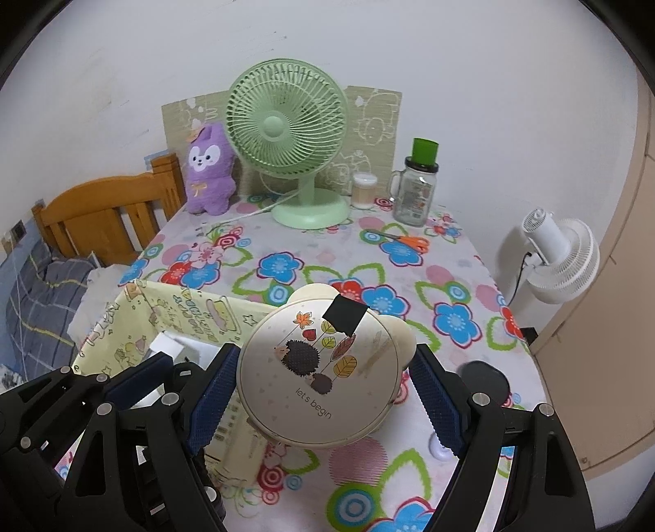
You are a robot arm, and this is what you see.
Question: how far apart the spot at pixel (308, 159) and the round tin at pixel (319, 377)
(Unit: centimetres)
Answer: 36.4 cm

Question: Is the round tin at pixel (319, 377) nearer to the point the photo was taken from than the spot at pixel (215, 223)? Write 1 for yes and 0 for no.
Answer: 1

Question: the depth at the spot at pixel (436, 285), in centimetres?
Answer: 38.4 cm

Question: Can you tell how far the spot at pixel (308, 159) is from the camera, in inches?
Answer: 14.8 in

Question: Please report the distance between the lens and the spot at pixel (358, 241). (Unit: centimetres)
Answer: 46.8 cm

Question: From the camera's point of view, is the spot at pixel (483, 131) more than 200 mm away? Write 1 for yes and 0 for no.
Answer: 1

